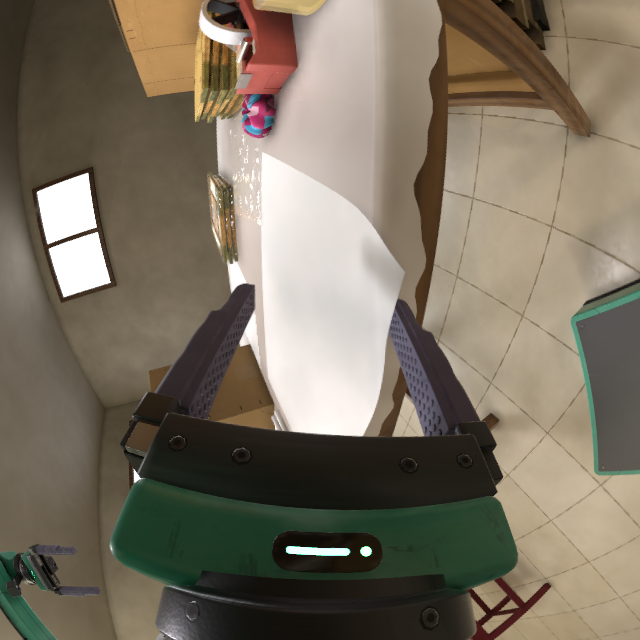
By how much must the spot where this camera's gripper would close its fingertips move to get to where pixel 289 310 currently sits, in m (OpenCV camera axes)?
(-0.042, -0.003, 0.206)

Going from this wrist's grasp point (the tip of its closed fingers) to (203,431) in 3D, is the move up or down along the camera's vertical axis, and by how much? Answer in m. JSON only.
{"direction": "down", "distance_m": 0.036}

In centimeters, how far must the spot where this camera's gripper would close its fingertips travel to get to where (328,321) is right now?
10.1

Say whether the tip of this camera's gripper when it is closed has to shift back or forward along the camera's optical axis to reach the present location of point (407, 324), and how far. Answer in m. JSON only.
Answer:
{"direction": "back", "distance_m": 0.031}

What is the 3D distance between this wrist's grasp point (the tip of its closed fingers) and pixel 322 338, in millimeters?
127

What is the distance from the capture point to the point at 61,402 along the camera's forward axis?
74.75 inches

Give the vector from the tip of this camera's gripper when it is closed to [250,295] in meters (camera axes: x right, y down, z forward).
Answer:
(-0.040, -0.004, -0.017)

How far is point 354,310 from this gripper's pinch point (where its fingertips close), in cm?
5.6

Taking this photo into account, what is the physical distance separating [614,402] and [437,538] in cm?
65.3

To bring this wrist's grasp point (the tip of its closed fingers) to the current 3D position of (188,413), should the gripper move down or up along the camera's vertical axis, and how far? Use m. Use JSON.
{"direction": "down", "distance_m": 0.039}

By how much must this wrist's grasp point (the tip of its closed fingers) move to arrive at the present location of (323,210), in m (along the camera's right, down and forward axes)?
(0.002, -0.082, 0.055)

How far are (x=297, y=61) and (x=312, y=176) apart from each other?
4.97 inches

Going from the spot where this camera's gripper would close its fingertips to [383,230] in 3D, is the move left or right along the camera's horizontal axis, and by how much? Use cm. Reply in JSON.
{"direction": "right", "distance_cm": 4.0}

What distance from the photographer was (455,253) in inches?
36.49

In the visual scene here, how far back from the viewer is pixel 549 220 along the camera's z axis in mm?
563

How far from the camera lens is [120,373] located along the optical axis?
289.9 centimetres

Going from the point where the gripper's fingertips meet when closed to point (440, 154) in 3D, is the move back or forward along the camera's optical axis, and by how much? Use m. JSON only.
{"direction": "forward", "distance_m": 0.036}

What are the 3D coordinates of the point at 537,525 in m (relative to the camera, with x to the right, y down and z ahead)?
(0.895, 0.846, 0.671)

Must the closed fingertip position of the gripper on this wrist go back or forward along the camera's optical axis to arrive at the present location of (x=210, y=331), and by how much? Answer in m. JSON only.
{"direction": "back", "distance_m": 0.057}

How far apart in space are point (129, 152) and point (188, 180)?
2.350 feet
